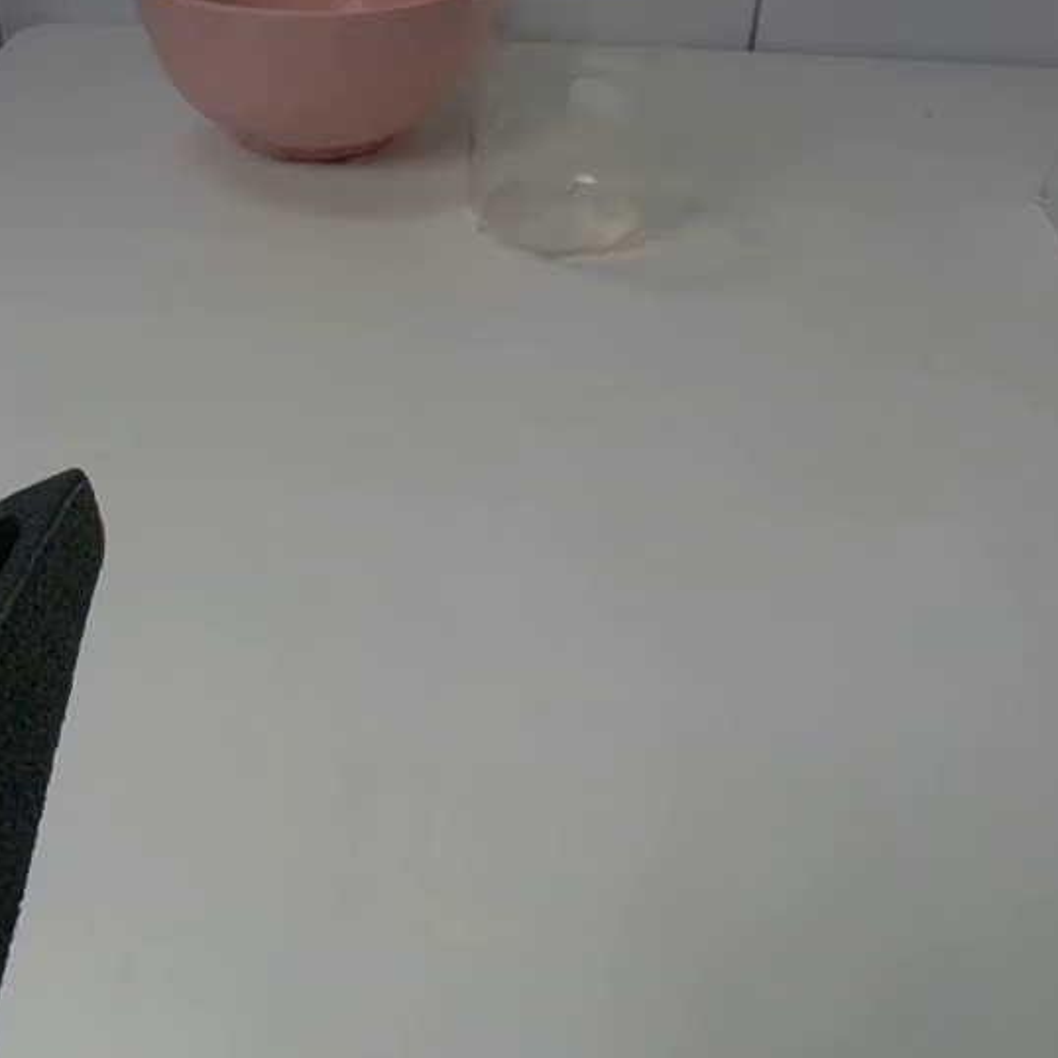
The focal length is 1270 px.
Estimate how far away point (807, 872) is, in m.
0.280
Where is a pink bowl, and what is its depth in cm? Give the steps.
Location: (305, 20)
Edges: (150, 35), (482, 35)
Apparent size = 482 - 150 = 332 px
Physical size ≈ 13.2 cm
Distance from the camera = focal length * physical size / apparent size = 1270 * 13.2 / 332 = 50.5 cm
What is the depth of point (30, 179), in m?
0.520
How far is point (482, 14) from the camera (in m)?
0.516
